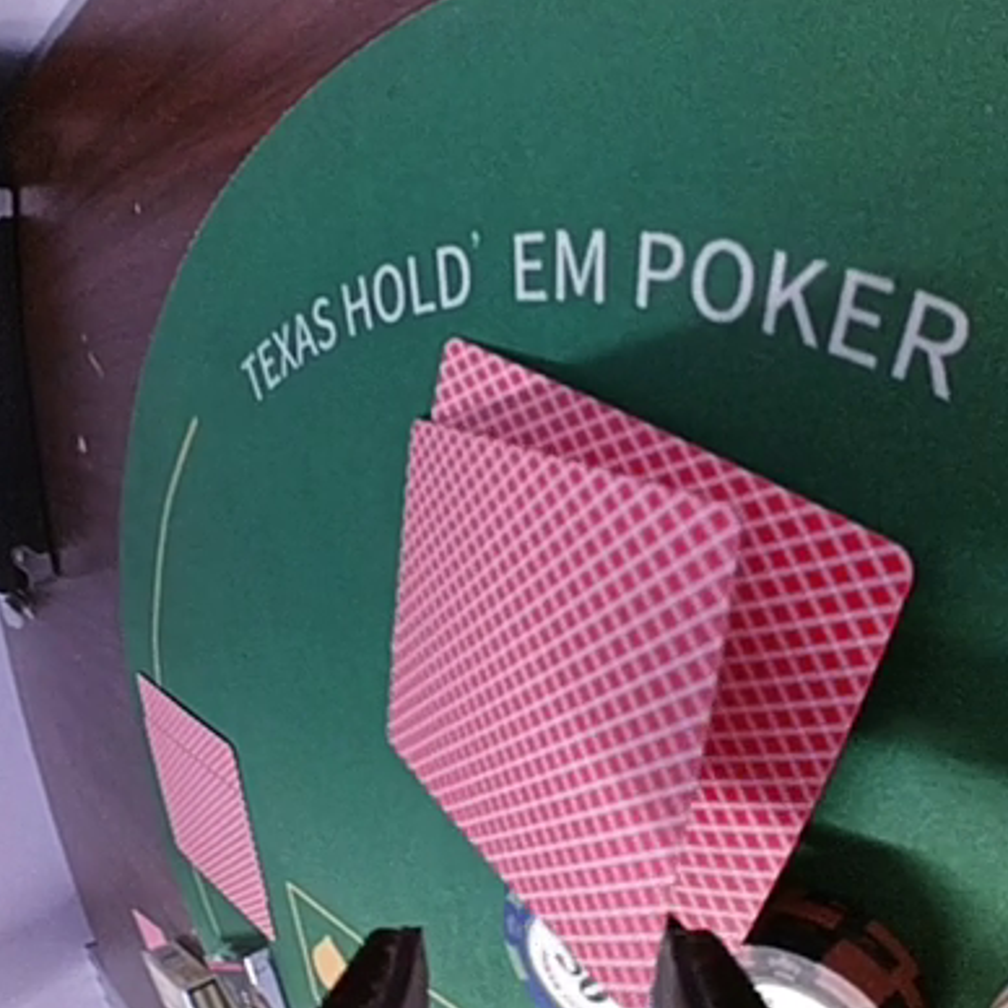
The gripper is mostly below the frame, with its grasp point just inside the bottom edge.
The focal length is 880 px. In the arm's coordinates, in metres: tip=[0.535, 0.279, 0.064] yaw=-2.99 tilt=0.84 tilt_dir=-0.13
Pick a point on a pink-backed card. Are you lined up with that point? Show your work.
Pink-backed card: pixel (198, 775)
Where the gripper would land if lowered straight down: (698, 871)
Gap right in the image ~ -0.217 m
Gap up in the image ~ -0.079 m, after correcting for the viewing angle (in raw pixels, the point is above the landing spot)
Image right, in the arm's axes = (cos(yaw), sin(yaw)) = (cos(-2.99), sin(-2.99)) = (-0.989, -0.151)
Image up, in the arm's axes = (-sin(yaw), cos(yaw)) = (0.151, -0.989)
Move = gap right * image right + gap up * image up = -0.217 * (-0.989, -0.151) + (-0.079) * (0.151, -0.989) = (0.203, 0.111) m
New position = tip + move = (0.535, 0.279) + (0.203, 0.111) = (0.738, 0.390) m
Length of the move = sqrt(0.203**2 + 0.111**2) = 0.231 m
Lined up (within 0.02 m)? 0.231 >= 0.02, so no
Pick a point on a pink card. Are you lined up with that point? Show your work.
Pink card: pixel (822, 585)
Where the gripper would land if lowered straight down: (698, 871)
Gap right in the image ~ 0.010 m
Gap up in the image ~ 0.042 m
Image right, in the arm's axes = (cos(yaw), sin(yaw)) = (cos(-2.99), sin(-2.99)) = (-0.989, -0.151)
Image up, in the arm's axes = (-sin(yaw), cos(yaw)) = (0.151, -0.989)
Move = gap right * image right + gap up * image up = 0.010 * (-0.989, -0.151) + 0.042 * (0.151, -0.989) = (-0.004, -0.043) m
New position = tip + move = (0.535, 0.279) + (-0.004, -0.043) = (0.531, 0.236) m
Length of the move = sqrt((-0.004)**2 + (-0.043)**2) = 0.043 m
Lined up (within 0.02 m)? 0.043 >= 0.02, so no
